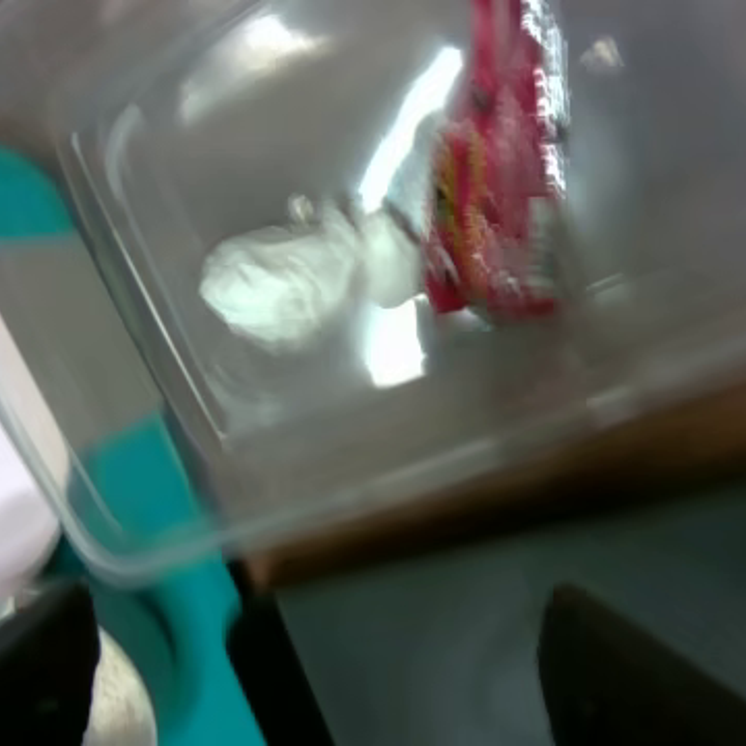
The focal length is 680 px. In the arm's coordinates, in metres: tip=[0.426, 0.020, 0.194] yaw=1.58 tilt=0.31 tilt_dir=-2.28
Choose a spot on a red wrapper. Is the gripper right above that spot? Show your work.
Red wrapper: pixel (490, 251)
Where the gripper would land: (429, 349)
Error right in the picture ≈ 0.022 m
Error up in the picture ≈ 0.043 m
Picture right, in the arm's axes = (cos(yaw), sin(yaw)) = (cos(1.58), sin(1.58)) = (-0.009, 1.000)
Picture up, in the arm's axes = (-sin(yaw), cos(yaw)) = (-1.000, -0.009)
Move = error right × picture right + error up × picture up = 0.022 × (-0.009, 1.000) + 0.043 × (-1.000, -0.009) = (-0.043, 0.022) m
Target = tip + move = (0.426, 0.020) + (-0.043, 0.022) = (0.383, 0.042) m
Length of the move = √((-0.043)² + 0.022²) = 0.048 m
Lined up (within 0.02 m)? 0.048 ≥ 0.02, so no
